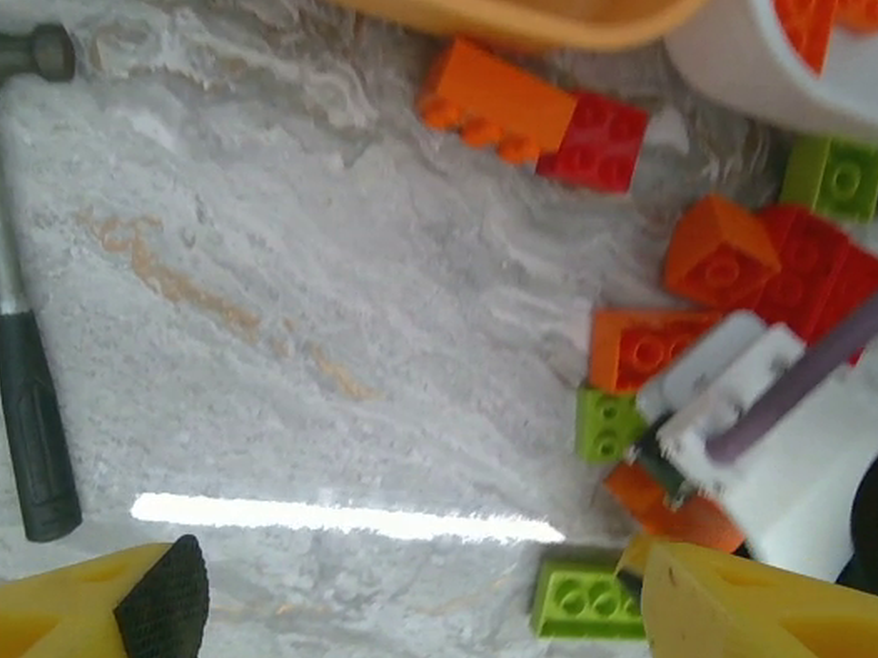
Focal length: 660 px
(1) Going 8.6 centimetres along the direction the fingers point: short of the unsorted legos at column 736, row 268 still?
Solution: yep
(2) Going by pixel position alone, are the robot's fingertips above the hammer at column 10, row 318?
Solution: nope
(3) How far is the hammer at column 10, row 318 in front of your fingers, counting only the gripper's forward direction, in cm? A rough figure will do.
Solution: 12
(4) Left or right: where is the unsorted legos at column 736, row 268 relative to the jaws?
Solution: right
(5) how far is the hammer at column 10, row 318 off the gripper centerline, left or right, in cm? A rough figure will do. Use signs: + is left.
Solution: 13
